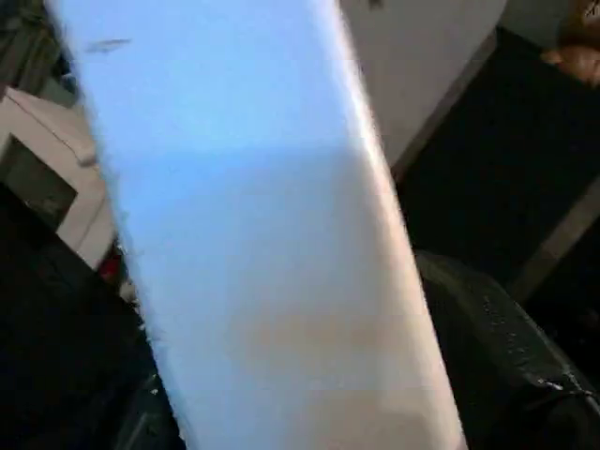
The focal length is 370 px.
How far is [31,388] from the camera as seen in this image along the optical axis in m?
0.453

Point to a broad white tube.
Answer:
(254,235)
